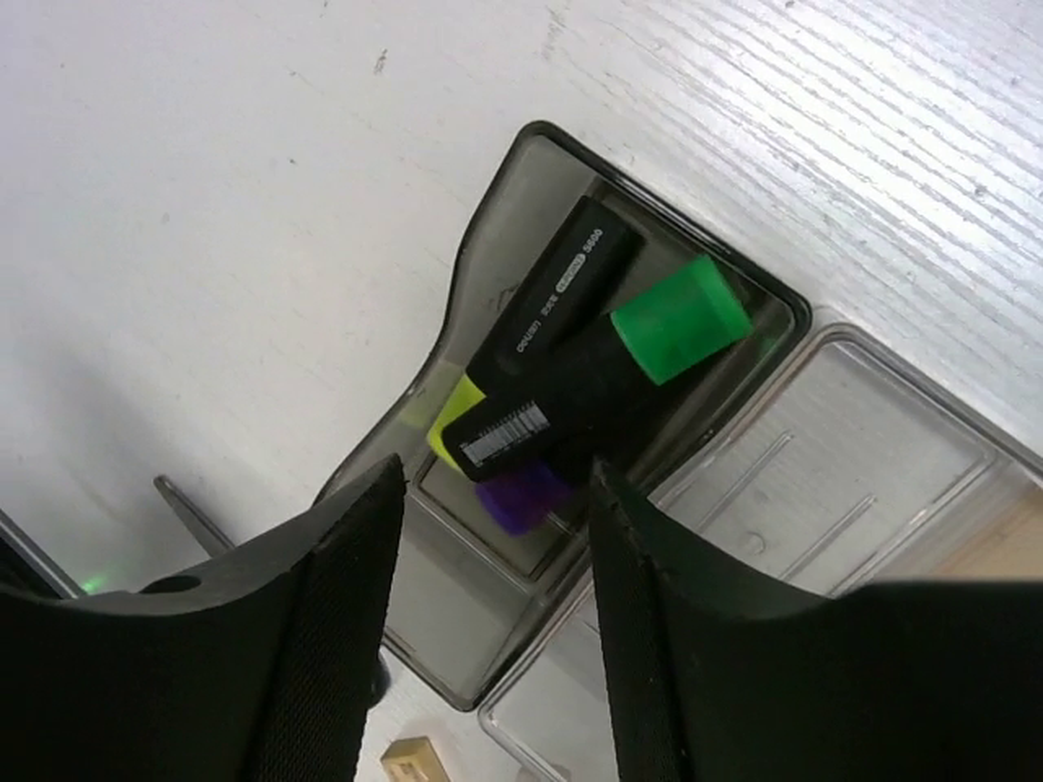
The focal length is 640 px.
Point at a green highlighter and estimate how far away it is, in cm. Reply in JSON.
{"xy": [690, 316], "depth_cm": 17.2}
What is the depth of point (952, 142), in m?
0.17
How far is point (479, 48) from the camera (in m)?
0.21
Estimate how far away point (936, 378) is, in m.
0.19
